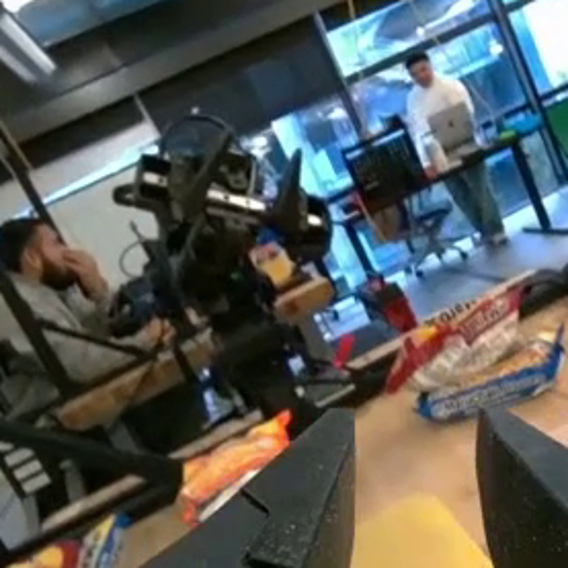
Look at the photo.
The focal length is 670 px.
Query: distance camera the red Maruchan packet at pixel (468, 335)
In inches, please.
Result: 23.9 in.
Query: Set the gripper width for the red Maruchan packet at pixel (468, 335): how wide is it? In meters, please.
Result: 0.066 m.
